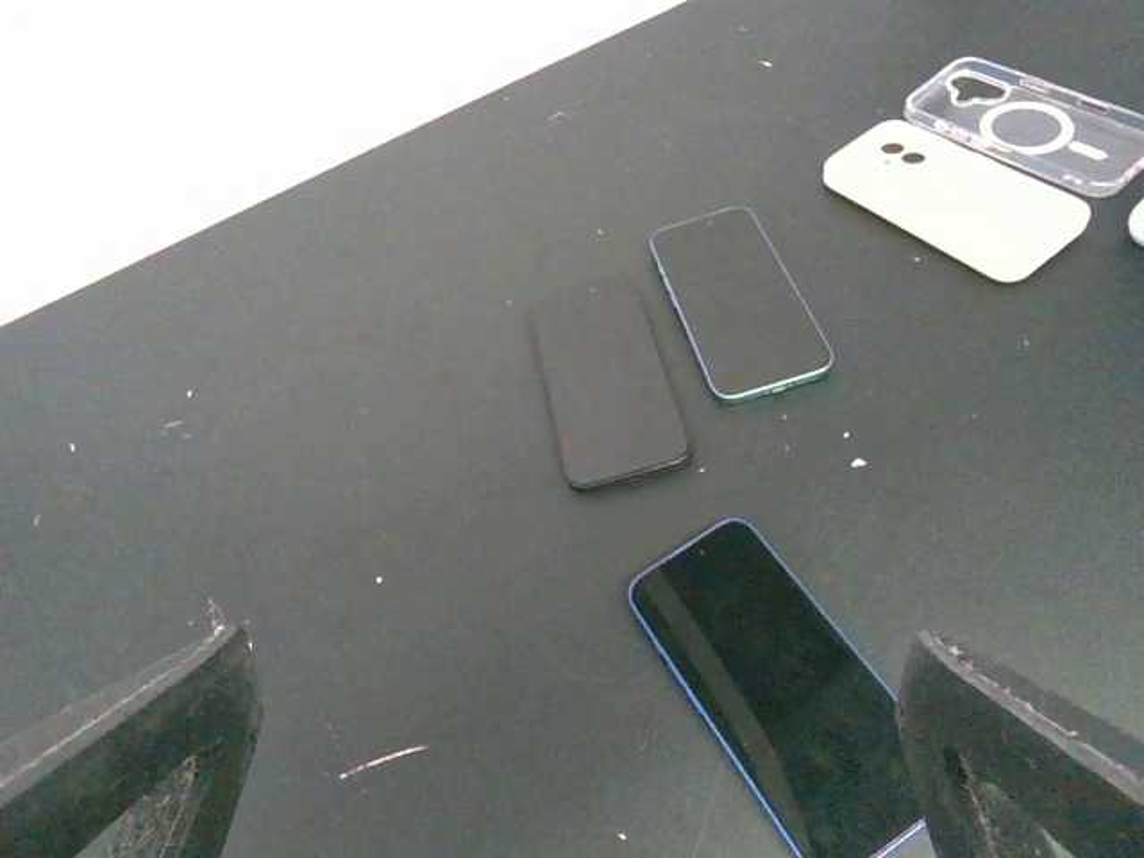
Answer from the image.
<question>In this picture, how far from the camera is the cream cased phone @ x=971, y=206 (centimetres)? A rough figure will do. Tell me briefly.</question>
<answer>Along the camera's viewing axis, the cream cased phone @ x=971, y=206 is 44 centimetres out.</answer>
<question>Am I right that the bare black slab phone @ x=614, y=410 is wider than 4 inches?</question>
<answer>no</answer>
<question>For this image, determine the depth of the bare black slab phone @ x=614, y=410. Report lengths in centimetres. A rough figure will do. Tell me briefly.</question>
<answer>The bare black slab phone @ x=614, y=410 lies at roughly 40 centimetres from the camera.</answer>
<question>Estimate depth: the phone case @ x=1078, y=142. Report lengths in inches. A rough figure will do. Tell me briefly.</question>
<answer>The phone case @ x=1078, y=142 lies at roughly 18 inches from the camera.</answer>
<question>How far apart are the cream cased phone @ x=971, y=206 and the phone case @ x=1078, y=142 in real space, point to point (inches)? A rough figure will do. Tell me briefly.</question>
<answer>The distance of the cream cased phone @ x=971, y=206 from the phone case @ x=1078, y=142 is about 4 inches.</answer>
